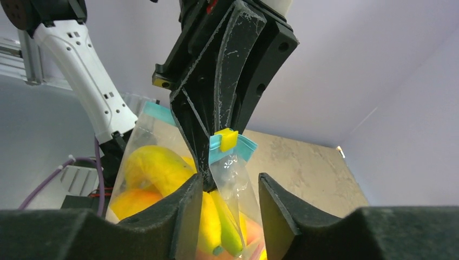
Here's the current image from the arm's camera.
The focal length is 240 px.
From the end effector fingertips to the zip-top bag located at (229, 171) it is 0.5 cm.
